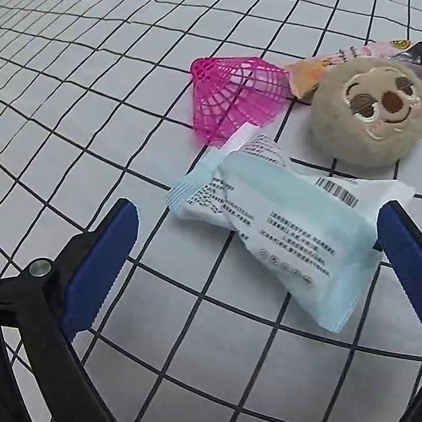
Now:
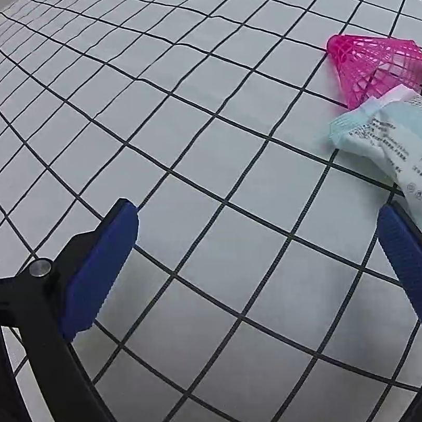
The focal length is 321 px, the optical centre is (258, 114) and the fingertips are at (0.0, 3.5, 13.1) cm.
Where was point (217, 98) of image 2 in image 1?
[88, 133]
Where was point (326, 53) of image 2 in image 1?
[193, 77]
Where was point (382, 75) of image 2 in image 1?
[247, 93]
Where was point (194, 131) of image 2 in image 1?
[67, 167]
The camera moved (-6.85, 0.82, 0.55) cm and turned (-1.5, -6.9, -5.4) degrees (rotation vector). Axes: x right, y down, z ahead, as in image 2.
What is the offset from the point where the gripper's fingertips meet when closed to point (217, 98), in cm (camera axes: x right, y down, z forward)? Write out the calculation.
In image 1: (88, 133)
Lens distortion: too large to triangulate
Depth ≈ 21.3 cm
Right of the camera = (x − centre x) × depth / focal length = (217 − 258) × 21.3 / 321 = -2.7 cm
Down from the camera = (y − centre y) × depth / focal length = (98 − 114) × 21.3 / 321 = -1.1 cm
From the fingertips = (right, down, depth) − fingertips = (-2.7, -1.1, 21.3) − (0.0, 3.5, 13.1) = (-2.7, -4.6, 8.2) cm
Between the fingers? no
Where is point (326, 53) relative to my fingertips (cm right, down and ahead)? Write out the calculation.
In image 1: (193, 77)
Lens distortion: small
Without the rotation = (193, 77) rotated by (1.5, 6.9, 5.4) degrees = (236, 65)
Parallax in x = 236 − 326 = -90 px
Pixels from centre = 236 − 258 = -22 px
Depth = (focal length × move right − pixels from centre × move ahead) / parallax = (321 × (-6.85) − (-22) × 0.55) / (-90) = (-2198.85 − (-12.1)) / (-90) = -2186.75 / (-90) = 24.3 cm
Right of the camera ≈ 5.3 cm
Down from the camera ≈ -4.8 cm
From the fingertips = (right, down, depth) − fingertips = (5.3, -4.8, 24.3) − (0.0, 3.5, 13.1) = (5.3, -8.3, 11.2) cm
Between the fingers? no
